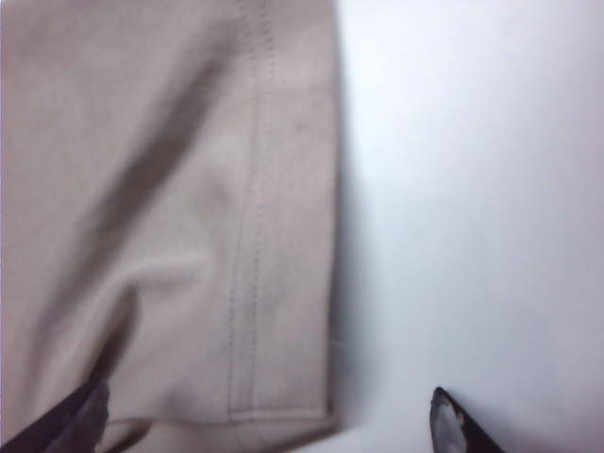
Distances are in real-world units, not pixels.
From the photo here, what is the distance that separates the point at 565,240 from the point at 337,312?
0.060 meters

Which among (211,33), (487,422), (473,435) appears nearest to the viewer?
(473,435)

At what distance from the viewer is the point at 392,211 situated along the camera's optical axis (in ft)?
0.387

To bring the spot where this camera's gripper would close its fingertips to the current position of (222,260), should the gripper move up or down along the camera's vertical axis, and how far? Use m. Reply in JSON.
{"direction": "up", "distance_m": 0.026}

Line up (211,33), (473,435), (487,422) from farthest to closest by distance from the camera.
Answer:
1. (211,33)
2. (487,422)
3. (473,435)

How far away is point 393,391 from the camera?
113 millimetres

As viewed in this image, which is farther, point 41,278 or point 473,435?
point 41,278

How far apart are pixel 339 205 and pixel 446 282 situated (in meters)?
0.036

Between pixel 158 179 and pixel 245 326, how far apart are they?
58 millimetres

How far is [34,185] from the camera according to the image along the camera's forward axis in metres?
0.166

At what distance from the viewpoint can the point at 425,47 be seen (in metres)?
0.117

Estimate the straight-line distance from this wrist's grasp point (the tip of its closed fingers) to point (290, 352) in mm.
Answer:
27

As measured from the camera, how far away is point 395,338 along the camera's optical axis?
0.379 ft

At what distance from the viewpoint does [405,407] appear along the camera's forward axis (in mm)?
111

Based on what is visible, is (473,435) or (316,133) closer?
(473,435)

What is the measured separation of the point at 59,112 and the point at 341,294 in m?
0.128

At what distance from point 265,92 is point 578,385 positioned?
113 mm

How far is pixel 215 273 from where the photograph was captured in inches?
5.24

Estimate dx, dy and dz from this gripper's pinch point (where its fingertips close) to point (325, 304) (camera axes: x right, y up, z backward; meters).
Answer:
(0.014, 0.015, -0.025)

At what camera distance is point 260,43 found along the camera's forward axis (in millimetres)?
134

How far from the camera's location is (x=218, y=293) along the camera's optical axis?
131mm

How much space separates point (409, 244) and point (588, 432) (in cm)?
5.8

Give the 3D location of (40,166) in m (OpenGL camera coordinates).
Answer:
(-0.102, 0.022, -0.165)

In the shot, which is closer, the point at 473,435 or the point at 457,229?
the point at 473,435

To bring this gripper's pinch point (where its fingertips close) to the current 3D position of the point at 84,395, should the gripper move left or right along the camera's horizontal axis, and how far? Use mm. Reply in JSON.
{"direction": "left", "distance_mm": 35}

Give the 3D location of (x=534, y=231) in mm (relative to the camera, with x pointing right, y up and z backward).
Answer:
(55, -2, -105)

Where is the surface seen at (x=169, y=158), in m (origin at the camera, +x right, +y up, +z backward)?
(-0.046, 0.022, -0.143)
